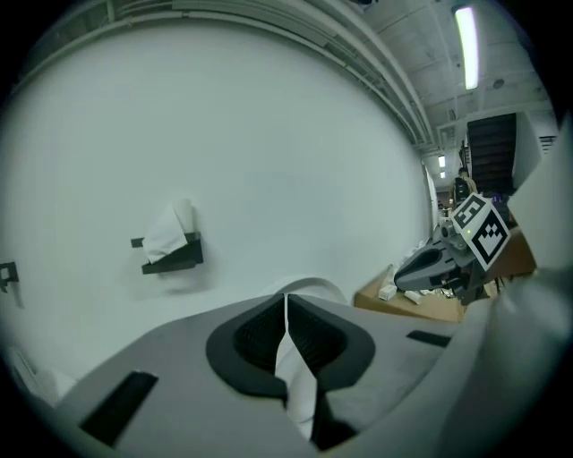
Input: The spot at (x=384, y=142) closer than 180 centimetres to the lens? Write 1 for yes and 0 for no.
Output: 1
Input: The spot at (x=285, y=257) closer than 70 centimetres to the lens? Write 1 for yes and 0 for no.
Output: 1
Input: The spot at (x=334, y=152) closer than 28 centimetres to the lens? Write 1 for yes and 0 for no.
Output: 0
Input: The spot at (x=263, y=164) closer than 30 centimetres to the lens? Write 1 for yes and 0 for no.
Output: 0
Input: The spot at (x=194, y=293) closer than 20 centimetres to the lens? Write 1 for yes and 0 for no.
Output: 0
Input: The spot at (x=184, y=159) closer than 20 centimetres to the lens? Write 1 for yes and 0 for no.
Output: 0
